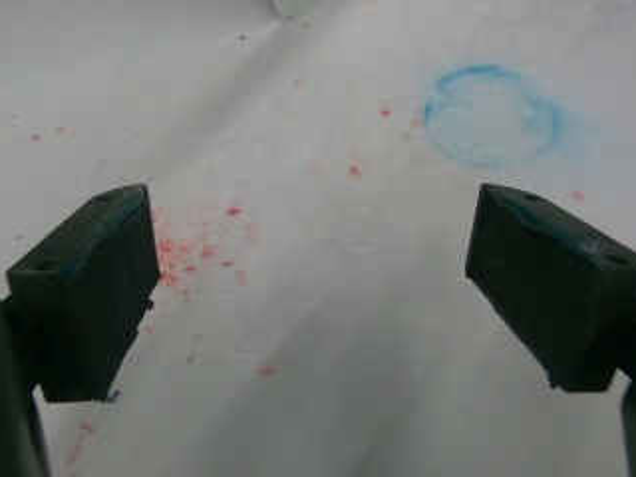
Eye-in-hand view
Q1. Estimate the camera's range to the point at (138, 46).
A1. 21.1 cm

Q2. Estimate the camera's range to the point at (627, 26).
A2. 17.2 cm

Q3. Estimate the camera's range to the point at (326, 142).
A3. 16.5 cm

